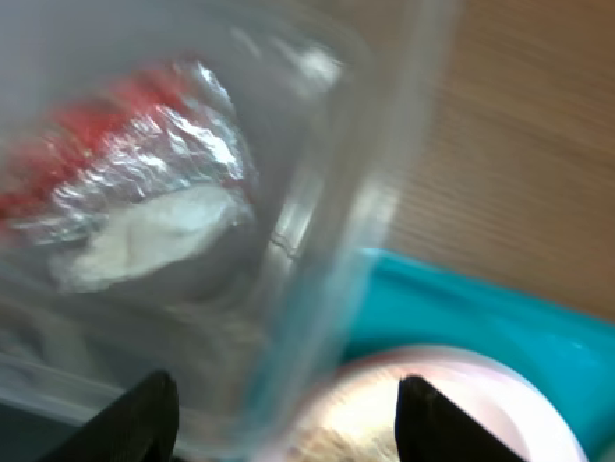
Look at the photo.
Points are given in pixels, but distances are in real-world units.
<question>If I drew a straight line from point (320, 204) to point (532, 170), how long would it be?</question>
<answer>Somewhere around 4.8 in.</answer>
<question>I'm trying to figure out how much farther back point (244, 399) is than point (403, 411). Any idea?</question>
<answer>Something like 5.6 in.</answer>
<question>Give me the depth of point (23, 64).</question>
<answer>Estimated at 8.5 in.</answer>
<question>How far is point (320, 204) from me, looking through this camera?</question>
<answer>9.5 in.</answer>
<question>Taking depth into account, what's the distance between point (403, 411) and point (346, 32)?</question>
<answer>Approximately 8.1 in.</answer>
